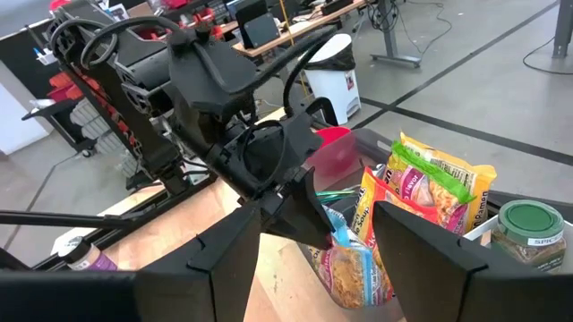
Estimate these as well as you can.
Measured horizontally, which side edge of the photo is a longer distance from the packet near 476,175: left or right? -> Left
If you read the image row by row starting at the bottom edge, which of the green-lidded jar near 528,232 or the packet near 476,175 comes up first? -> The green-lidded jar
